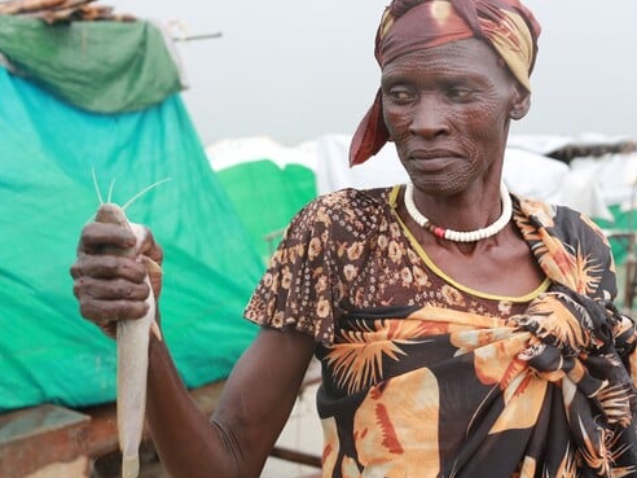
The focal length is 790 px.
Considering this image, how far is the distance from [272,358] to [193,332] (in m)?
2.99

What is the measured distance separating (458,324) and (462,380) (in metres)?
0.10

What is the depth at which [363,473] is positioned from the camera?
1.45 metres

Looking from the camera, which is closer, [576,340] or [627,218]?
[576,340]

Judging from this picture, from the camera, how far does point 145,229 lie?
3.90 feet

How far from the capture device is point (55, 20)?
15.3ft

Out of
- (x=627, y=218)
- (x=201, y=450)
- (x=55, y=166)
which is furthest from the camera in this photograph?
(x=627, y=218)

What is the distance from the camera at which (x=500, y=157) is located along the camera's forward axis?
165cm

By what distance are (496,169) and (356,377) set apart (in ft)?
1.78

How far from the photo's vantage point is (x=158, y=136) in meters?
5.20

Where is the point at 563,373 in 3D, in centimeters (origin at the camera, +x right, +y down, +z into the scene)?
(47, 26, 152)

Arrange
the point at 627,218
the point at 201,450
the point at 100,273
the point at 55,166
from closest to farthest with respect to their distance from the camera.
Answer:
1. the point at 100,273
2. the point at 201,450
3. the point at 55,166
4. the point at 627,218

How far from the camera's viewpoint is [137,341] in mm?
1169

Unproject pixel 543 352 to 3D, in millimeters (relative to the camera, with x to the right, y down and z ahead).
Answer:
(416, 211, 1463)

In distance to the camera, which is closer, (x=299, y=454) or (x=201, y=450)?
(x=201, y=450)

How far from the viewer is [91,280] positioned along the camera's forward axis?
112cm

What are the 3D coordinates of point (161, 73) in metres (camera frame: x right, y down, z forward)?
(-1.04, -1.09, 5.26)

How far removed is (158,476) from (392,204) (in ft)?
12.8

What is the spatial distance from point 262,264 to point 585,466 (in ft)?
12.4

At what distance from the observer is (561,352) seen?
59.0 inches

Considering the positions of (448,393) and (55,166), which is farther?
(55,166)

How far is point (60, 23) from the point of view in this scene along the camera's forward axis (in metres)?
4.74

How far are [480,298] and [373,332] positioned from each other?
228 mm
